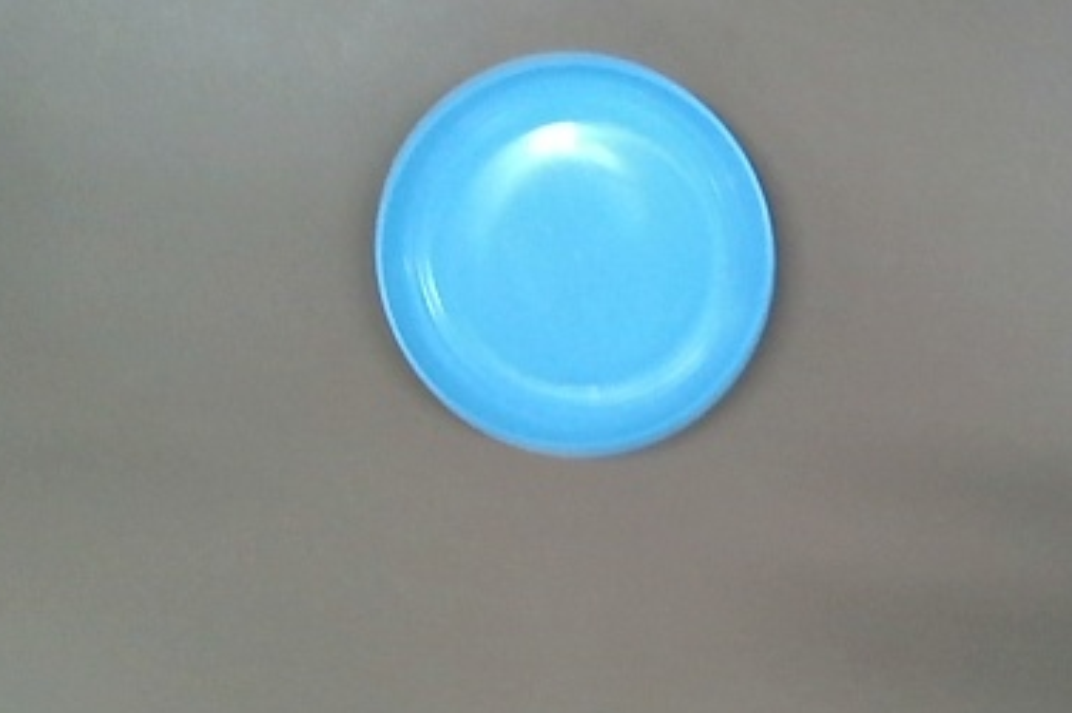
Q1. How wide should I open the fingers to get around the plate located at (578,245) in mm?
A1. 199 millimetres.

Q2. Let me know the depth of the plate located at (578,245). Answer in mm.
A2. 559 millimetres.

